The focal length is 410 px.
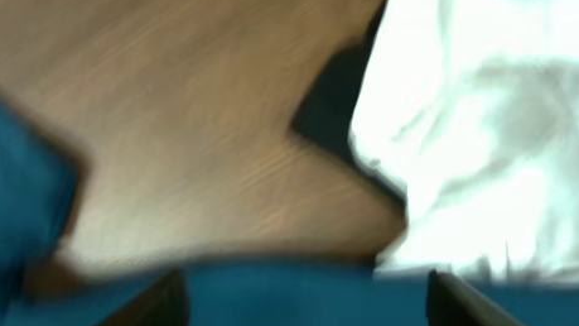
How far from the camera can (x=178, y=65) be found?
225 millimetres

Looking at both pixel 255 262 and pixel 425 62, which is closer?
pixel 425 62

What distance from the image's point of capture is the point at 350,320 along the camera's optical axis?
205mm

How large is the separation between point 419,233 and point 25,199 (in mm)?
225

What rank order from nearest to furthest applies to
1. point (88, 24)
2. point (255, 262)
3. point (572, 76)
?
1. point (572, 76)
2. point (255, 262)
3. point (88, 24)

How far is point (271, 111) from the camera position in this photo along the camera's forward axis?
0.213m

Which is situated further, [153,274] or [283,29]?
[153,274]

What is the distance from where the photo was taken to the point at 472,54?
18.4 cm

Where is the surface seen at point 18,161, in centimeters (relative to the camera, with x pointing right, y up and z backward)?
(-16.1, 0.2, -25.3)

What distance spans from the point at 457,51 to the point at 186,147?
0.147 metres

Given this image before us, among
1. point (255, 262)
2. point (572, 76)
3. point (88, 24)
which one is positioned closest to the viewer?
point (572, 76)

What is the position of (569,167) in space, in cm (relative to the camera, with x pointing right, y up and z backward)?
(12.7, -0.2, -17.7)

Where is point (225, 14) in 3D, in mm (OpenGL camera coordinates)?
(-34, 80, -217)

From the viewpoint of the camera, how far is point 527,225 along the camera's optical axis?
18.2 centimetres

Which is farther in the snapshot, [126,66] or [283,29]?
[126,66]

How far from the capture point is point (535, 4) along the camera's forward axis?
17.8cm

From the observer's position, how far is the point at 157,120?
229 mm

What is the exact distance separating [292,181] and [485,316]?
147 millimetres

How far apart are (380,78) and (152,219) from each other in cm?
14.4

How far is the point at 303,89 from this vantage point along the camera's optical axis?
0.208 metres

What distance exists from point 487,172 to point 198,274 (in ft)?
0.510

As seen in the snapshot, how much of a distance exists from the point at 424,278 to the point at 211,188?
0.117 meters

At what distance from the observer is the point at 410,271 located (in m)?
0.196
